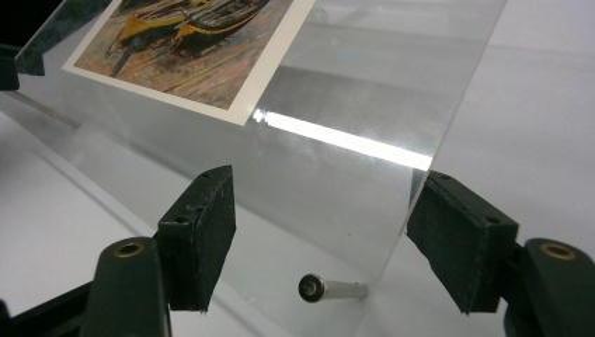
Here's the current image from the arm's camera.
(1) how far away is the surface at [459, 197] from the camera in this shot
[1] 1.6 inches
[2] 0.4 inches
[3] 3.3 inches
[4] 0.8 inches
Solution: [3] 3.3 inches
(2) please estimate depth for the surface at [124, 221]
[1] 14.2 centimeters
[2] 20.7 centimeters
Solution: [2] 20.7 centimeters
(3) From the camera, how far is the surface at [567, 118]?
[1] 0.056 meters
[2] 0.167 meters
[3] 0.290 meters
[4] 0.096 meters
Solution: [2] 0.167 meters
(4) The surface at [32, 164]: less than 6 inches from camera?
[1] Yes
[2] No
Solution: [2] No
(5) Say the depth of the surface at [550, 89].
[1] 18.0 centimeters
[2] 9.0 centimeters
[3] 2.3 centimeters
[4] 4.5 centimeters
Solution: [1] 18.0 centimeters
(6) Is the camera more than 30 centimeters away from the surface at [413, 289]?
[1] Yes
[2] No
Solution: [2] No
